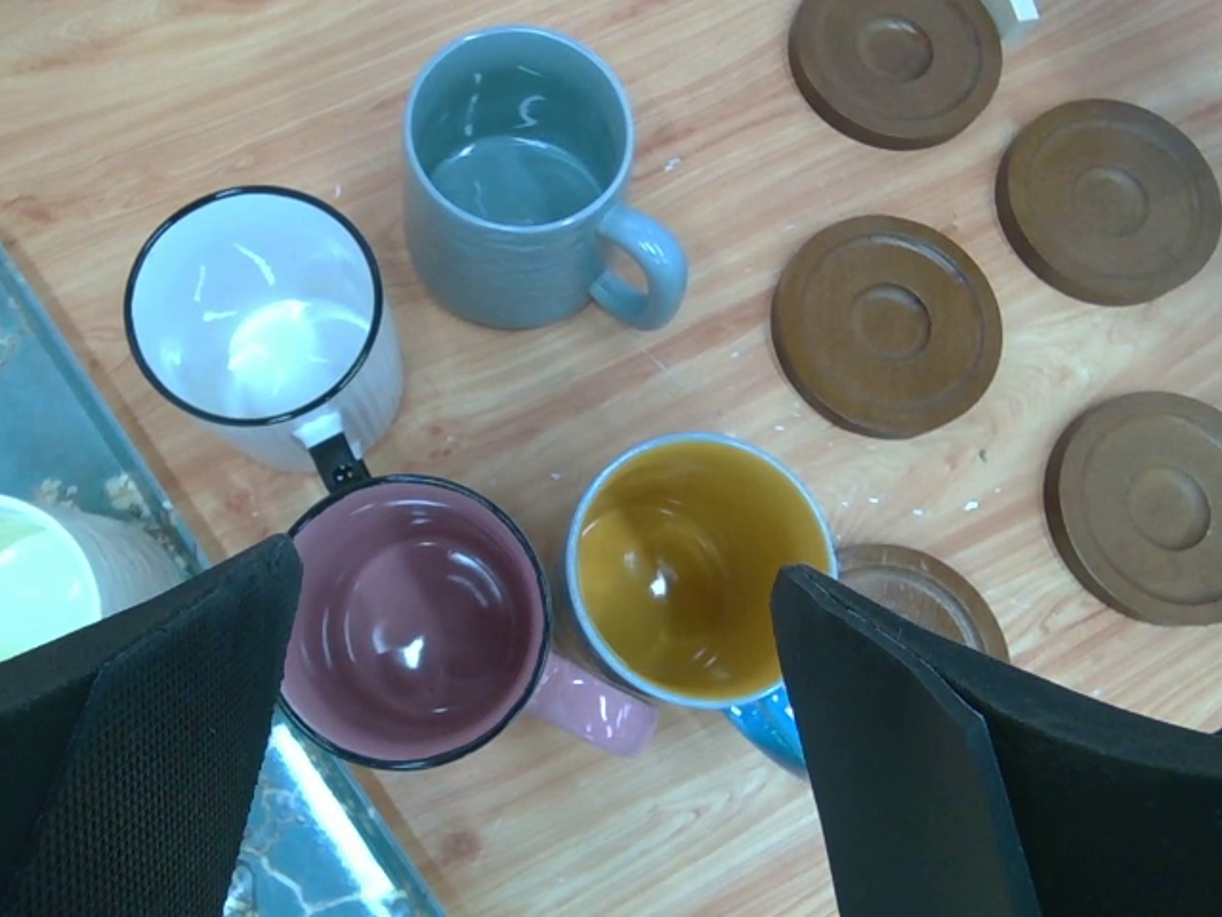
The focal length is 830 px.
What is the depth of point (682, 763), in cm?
35.2
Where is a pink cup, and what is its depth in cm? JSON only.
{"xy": [422, 660], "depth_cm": 34.9}
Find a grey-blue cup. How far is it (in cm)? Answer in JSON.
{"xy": [518, 123], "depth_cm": 38.4}
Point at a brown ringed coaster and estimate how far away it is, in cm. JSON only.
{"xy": [1165, 497], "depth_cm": 38.2}
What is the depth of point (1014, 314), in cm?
40.5
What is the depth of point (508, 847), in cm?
34.2
